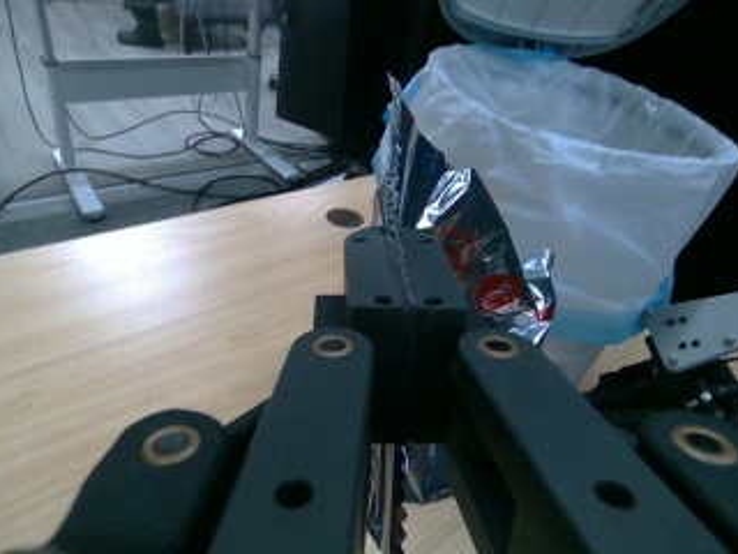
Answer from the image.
Query: How far does pixel (x=65, y=229) lie from the point of view of this shot?
Result: It's 1.53 metres away.
Query: Checking: how far is pixel (x=65, y=229) from pixel (x=296, y=160)?
Result: Just about 0.97 metres.
Query: How long would a straight line from pixel (x=139, y=266) to pixel (x=621, y=123) be?
Result: About 0.46 metres.
Query: Is pixel (x=190, y=144) farther from the camera than pixel (x=139, y=266), or is it the other way around?
Result: The more distant is pixel (x=190, y=144).
Query: Estimate how far from the lens pixel (x=296, y=160) is.
Result: 2.17 metres.
